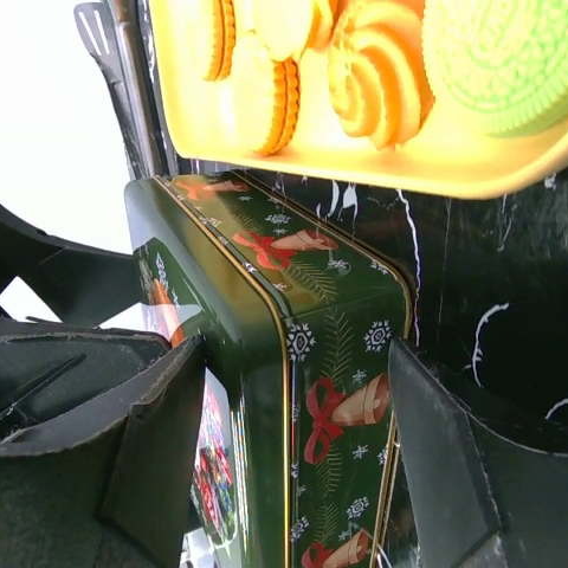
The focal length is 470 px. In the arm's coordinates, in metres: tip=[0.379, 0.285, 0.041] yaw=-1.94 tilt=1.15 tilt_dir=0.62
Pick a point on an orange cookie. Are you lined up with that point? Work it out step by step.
Orange cookie: at (380, 95)
Where the gripper would land if it went straight down: (384, 327)
Error right in the image ≈ 0.015 m
Error up in the image ≈ 0.075 m
Image right, in the arm's axes = (cos(yaw), sin(yaw)) = (cos(-1.94), sin(-1.94)) = (-0.361, -0.933)
Image up, in the arm's axes = (-sin(yaw), cos(yaw)) = (0.933, -0.361)
Move = error right · image right + error up · image up = 0.015 · (-0.361, -0.933) + 0.075 · (0.933, -0.361) = (0.065, -0.041) m
New position = tip + move = (0.379, 0.285) + (0.065, -0.041) = (0.444, 0.244) m
Distance to move = √(0.065² + (-0.041)²) = 0.077 m
Lined up (within 0.02 m)? 0.077 ≥ 0.02, so no
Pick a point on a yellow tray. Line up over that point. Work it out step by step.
Yellow tray: at (454, 162)
Where the gripper would land if it went straight down: (384, 327)
Error right in the image ≈ 0.034 m
Error up in the image ≈ 0.059 m
Image right, in the arm's axes = (cos(yaw), sin(yaw)) = (cos(-1.94), sin(-1.94)) = (-0.361, -0.933)
Image up, in the arm's axes = (-sin(yaw), cos(yaw)) = (0.933, -0.361)
Move = error right · image right + error up · image up = 0.034 · (-0.361, -0.933) + 0.059 · (0.933, -0.361) = (0.043, -0.053) m
New position = tip + move = (0.379, 0.285) + (0.043, -0.053) = (0.422, 0.232) m
Distance to move = √(0.043² + (-0.053)²) = 0.068 m
Lined up already (within 0.02 m)? 0.068 ≥ 0.02, so no
